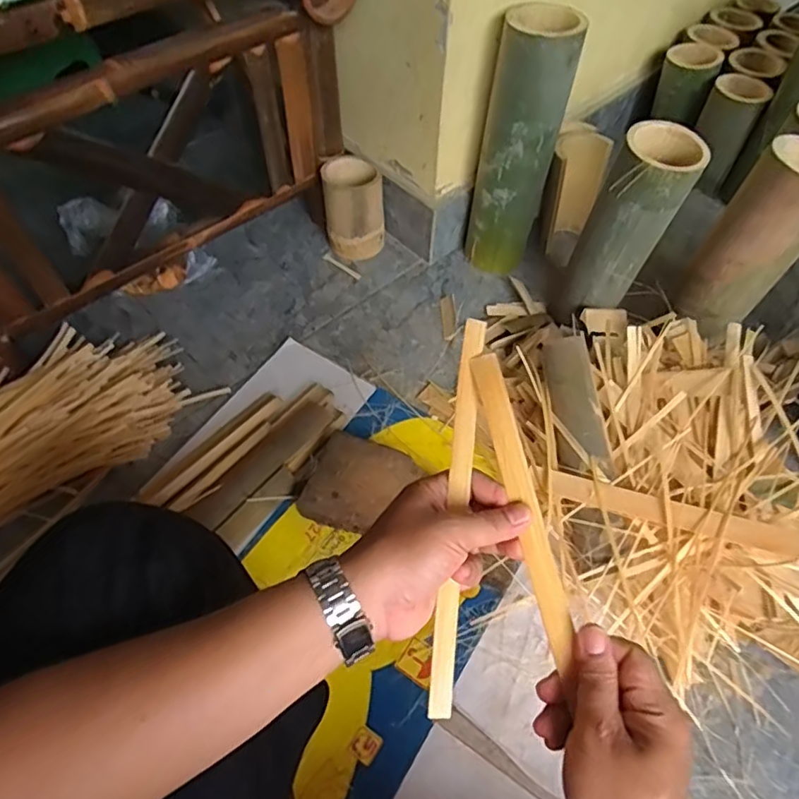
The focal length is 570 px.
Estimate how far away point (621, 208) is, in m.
0.643
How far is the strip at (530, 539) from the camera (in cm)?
39.2
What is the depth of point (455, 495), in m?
0.393
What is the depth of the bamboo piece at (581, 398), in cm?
65.0
